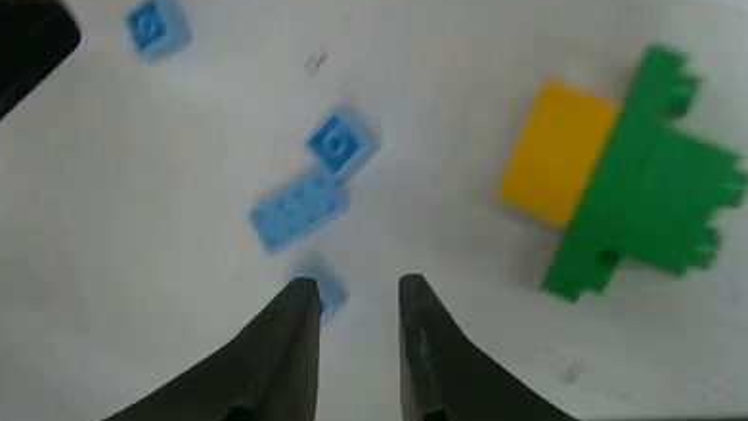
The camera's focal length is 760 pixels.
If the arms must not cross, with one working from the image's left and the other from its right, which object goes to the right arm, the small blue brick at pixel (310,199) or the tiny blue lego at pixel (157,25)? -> the small blue brick
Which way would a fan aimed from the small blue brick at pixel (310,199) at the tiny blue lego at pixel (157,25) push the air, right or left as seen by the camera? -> left
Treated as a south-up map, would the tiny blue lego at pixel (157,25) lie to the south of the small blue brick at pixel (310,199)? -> yes
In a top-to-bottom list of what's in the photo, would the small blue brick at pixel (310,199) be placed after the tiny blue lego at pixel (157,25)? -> yes
